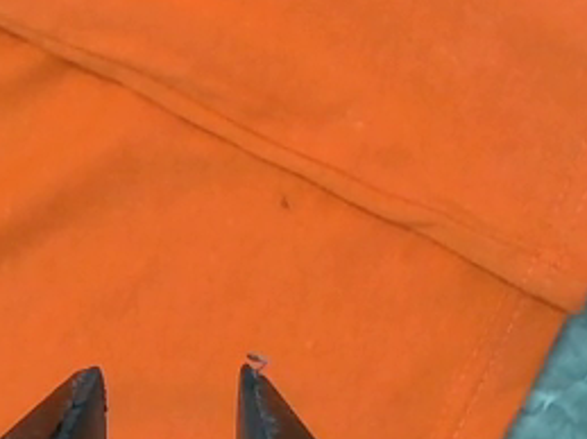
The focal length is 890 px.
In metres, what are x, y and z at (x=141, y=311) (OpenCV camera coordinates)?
(-0.049, 0.030, 0.283)

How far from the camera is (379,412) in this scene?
0.27 m

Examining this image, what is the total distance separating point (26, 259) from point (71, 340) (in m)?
0.03

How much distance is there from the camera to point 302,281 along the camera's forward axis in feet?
0.91

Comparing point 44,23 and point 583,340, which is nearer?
point 583,340

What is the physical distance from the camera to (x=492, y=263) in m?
0.26

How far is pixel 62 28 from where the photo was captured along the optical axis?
0.954 ft

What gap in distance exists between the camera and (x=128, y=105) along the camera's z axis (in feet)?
0.95

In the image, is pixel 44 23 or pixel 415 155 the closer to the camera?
pixel 415 155

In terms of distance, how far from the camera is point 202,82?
0.28 m

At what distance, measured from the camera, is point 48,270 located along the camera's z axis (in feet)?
0.95

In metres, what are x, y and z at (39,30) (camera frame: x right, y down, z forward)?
(-0.084, -0.062, 0.291)

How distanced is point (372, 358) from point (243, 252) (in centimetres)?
5.1

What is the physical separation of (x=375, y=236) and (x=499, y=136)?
0.05 m

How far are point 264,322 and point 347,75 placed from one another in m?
0.08

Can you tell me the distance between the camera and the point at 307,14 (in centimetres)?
27.8

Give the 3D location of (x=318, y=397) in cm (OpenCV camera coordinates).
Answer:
(0.7, 5.4, 27.2)

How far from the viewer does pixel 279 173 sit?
0.28 metres

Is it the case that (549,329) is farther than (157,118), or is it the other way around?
(157,118)

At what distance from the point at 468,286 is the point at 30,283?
140mm

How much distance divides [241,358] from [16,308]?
0.08 m
